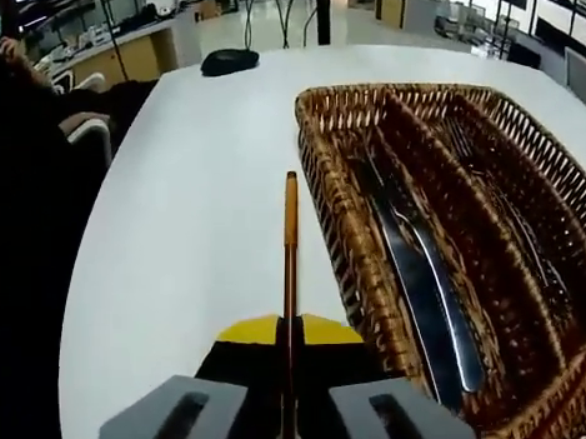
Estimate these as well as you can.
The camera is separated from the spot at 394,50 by 16.9in.
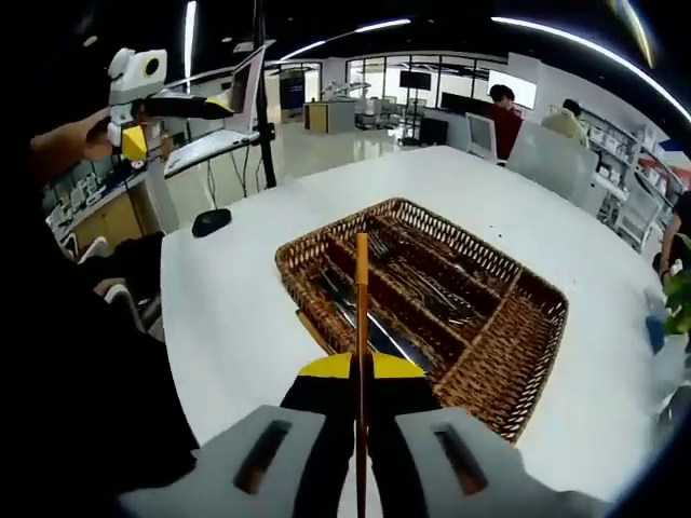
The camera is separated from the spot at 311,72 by 188.8in.
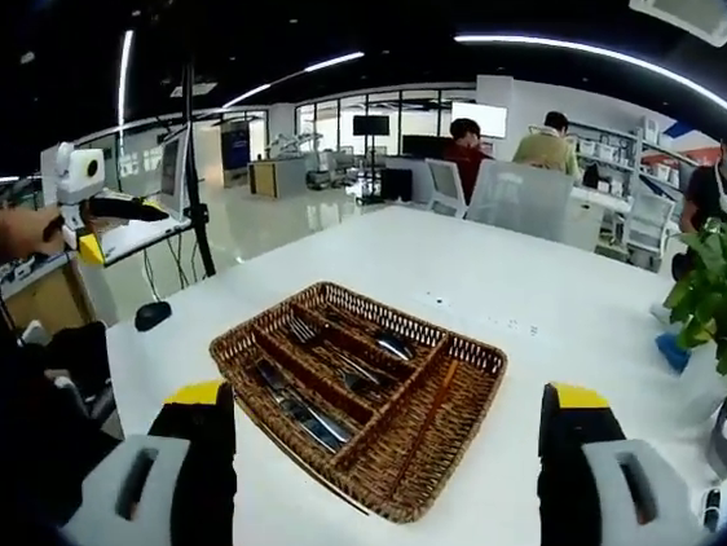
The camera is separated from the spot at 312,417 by 11.9in.
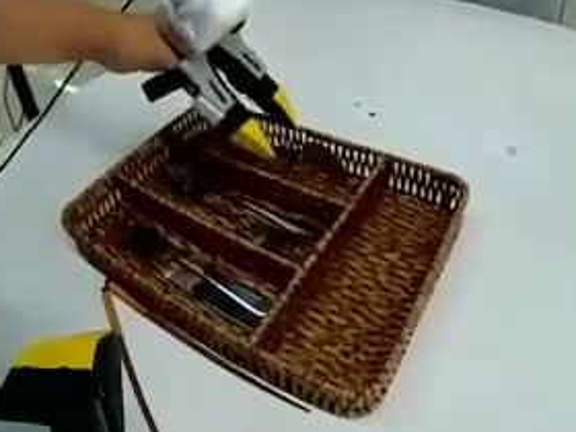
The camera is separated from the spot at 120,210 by 18.9in.
